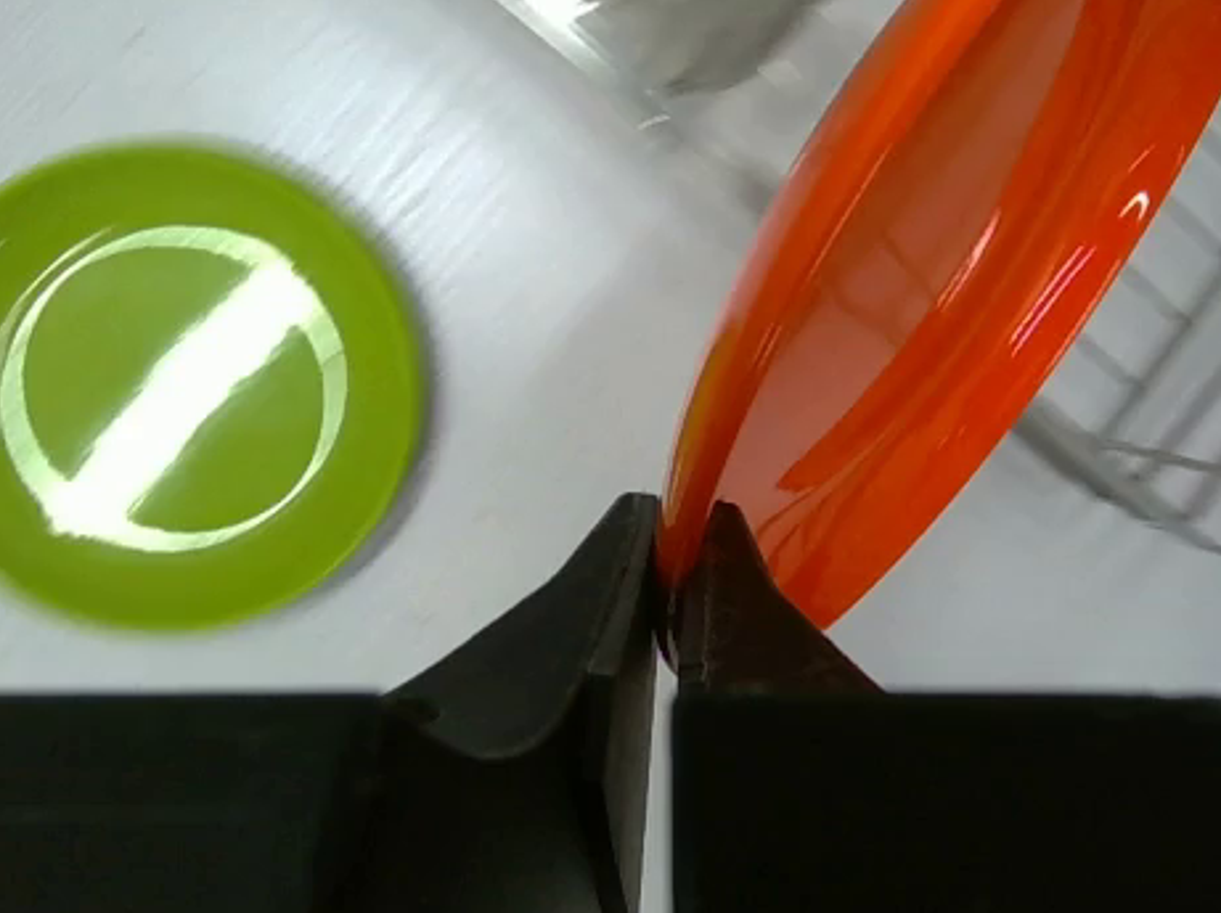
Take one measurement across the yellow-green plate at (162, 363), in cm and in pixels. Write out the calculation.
Actual size ≈ 14.8 cm
Edges: (160, 146), (160, 628)
Size in the image = 628 − 146 = 482 px
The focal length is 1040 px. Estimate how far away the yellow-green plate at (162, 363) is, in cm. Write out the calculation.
Depth = focal length × actual size ÷ size in the image = 1040 × 14.8 ÷ 482 = 31.9 cm
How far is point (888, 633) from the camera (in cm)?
37.9
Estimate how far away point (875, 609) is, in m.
0.378
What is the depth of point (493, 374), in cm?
35.2
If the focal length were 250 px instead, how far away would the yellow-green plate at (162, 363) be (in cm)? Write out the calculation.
Depth = focal length × actual size ÷ size in the image = 250 × 14.8 ÷ 482 = 7.7 cm
